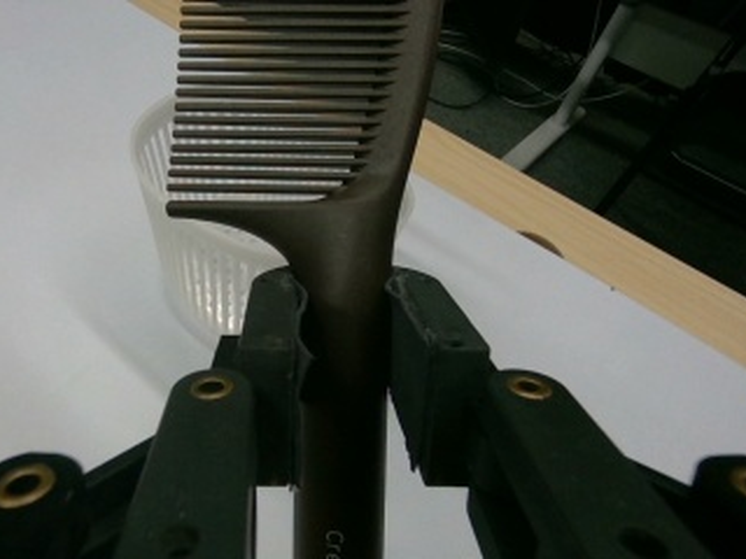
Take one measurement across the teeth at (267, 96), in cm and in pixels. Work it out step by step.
True size ≈ 4.0 cm
Endpoints: (177, 93), (385, 102)
Apparent size = sqrt((385 - 177)^2 + (102 - 93)^2) = 208 px
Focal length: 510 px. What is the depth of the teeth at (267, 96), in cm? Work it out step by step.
Distance = focal length * true size / apparent size = 510 * 4.0 / 208 = 9.8 cm
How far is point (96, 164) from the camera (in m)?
0.36
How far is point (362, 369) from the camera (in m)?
0.09
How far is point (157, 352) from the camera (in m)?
0.28
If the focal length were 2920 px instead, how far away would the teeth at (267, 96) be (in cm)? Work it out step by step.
Distance = focal length * true size / apparent size = 2920 * 4.0 / 208 = 56.2 cm
